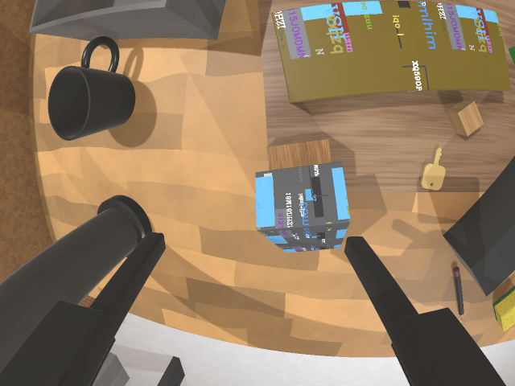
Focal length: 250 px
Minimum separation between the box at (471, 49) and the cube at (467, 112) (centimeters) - 1.1 cm
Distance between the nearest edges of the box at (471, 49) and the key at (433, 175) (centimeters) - 5.9 cm
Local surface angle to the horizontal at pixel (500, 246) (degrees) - 1 deg
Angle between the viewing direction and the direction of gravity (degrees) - 22 deg
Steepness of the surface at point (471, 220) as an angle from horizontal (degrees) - 90 deg
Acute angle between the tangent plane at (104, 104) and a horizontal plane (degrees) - 87 deg
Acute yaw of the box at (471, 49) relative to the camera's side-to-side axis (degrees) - 11 deg
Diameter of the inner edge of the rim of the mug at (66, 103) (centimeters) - 7.3 cm
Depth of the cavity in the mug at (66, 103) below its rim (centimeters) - 7.4 cm
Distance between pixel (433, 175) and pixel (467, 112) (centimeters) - 7.7 cm
